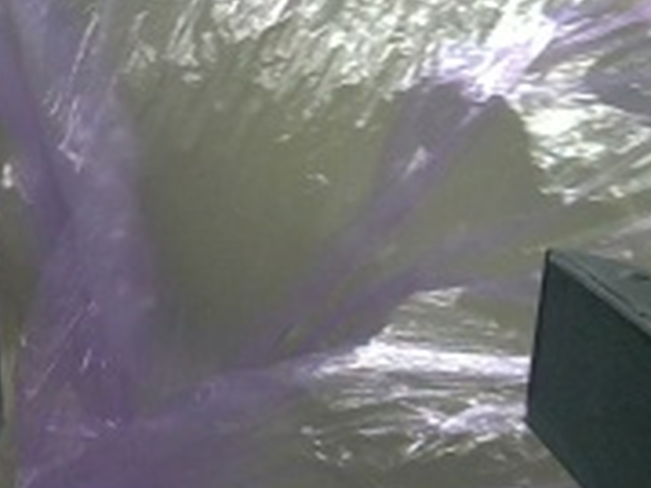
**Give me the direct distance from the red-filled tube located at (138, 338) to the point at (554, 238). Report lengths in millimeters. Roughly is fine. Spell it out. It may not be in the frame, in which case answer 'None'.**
None

